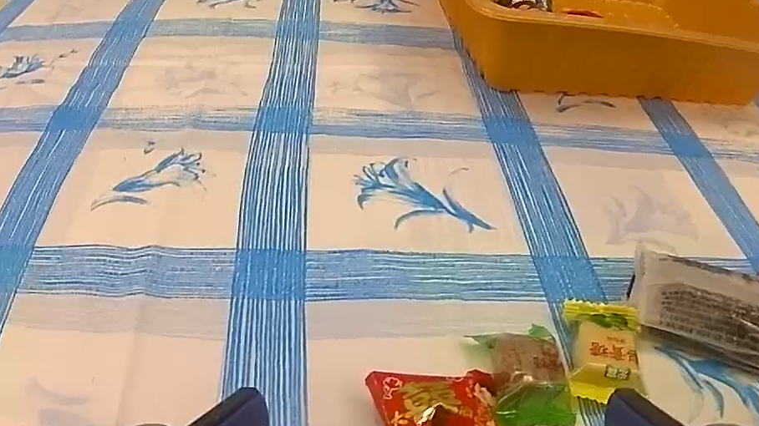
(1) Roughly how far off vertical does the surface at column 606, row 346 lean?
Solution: 89°
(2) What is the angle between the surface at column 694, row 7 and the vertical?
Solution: 12°
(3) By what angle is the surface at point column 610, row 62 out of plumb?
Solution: 19°
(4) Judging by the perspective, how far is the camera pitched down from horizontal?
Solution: 40°
